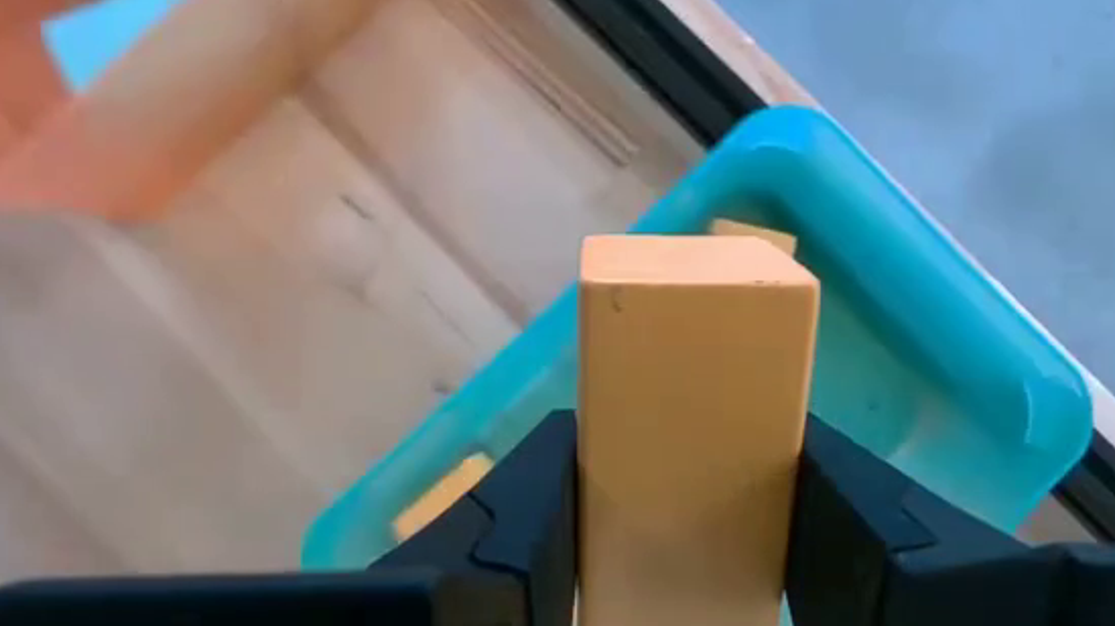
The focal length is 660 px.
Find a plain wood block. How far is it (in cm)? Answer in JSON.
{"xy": [699, 303], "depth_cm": 8.1}
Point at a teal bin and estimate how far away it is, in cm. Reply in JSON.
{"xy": [951, 389], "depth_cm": 22.6}
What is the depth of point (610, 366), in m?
0.08
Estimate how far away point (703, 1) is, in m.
0.25
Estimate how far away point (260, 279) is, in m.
0.23
